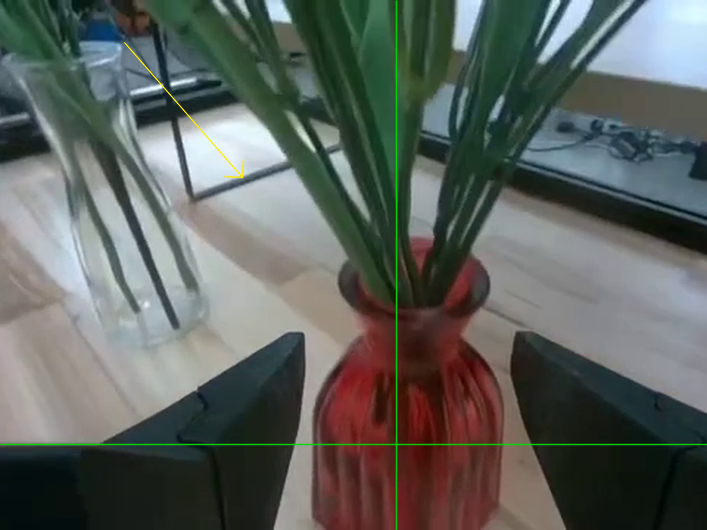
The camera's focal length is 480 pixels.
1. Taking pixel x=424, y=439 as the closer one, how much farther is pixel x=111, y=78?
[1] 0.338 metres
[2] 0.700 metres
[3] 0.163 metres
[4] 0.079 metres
4
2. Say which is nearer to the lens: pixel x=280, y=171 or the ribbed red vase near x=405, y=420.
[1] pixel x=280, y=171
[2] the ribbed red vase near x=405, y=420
2
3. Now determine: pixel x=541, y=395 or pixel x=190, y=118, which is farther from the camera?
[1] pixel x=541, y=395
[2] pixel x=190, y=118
2
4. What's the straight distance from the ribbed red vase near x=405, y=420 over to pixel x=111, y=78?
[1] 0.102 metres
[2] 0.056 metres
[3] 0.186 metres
3
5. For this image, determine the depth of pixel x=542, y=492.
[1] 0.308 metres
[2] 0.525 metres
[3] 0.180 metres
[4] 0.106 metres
3
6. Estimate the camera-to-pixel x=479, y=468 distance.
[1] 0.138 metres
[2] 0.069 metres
1
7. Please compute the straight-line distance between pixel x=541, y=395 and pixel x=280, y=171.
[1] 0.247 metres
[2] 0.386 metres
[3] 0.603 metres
2
